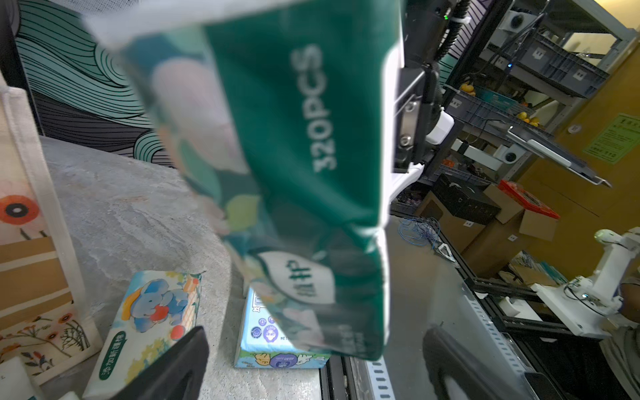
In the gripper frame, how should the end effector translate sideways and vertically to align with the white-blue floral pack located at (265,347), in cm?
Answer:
6.9 to the left, 21.7 down
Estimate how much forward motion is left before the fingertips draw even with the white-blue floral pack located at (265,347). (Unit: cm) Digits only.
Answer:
13.0
